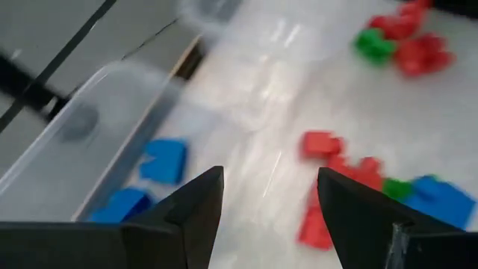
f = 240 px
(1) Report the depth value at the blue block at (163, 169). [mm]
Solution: 336 millimetres
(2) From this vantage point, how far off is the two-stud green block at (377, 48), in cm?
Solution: 40.7 centimetres
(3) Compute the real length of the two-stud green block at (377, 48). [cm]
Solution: 6.9 centimetres
